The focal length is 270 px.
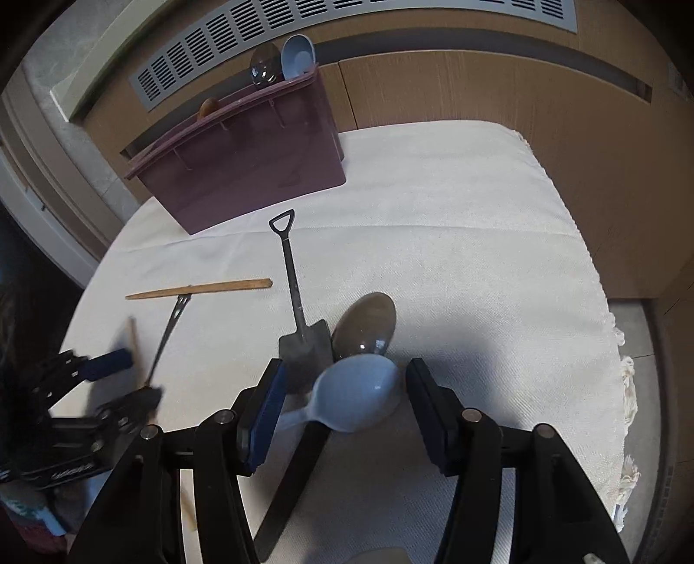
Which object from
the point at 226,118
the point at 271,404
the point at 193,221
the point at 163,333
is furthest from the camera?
the point at 193,221

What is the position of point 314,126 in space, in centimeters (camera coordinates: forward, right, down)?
(17.0, -2.3, -12.4)

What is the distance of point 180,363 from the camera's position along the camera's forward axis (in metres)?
0.159

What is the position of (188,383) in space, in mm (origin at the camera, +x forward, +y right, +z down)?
(149, -104, 60)

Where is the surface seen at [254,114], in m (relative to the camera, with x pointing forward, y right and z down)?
(0.152, -0.065, -0.128)

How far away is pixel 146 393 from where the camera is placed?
14.5 centimetres

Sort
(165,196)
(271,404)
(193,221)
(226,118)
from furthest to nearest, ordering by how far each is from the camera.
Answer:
(193,221) → (165,196) → (226,118) → (271,404)

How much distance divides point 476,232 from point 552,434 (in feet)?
0.424

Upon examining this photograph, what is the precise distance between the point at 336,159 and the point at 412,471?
0.215 m

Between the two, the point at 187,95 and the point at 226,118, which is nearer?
the point at 226,118

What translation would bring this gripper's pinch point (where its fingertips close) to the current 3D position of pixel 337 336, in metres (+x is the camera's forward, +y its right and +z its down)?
(0.010, -0.005, -0.014)

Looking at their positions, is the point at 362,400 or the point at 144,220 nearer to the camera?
the point at 362,400

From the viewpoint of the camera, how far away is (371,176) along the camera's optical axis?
8.34 inches

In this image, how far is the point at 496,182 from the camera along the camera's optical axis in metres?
0.173

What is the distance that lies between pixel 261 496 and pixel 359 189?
22.1 cm

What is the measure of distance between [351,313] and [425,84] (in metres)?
0.266

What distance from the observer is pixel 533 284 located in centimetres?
12.4

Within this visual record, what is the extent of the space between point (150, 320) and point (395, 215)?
0.226 m

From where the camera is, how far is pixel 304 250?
7.21 inches

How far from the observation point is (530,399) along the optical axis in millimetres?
95

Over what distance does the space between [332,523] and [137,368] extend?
191 mm

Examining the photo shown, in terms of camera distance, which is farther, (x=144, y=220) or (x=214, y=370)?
(x=144, y=220)

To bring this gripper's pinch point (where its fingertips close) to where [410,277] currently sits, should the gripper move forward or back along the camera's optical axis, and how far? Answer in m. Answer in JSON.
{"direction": "forward", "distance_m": 0.020}

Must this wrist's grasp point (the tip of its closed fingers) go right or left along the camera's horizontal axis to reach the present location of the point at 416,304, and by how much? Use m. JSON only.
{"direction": "right", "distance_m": 0.037}

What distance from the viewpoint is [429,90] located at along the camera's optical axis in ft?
0.730

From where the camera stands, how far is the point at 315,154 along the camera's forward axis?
0.190m

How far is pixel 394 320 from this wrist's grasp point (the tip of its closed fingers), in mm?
34
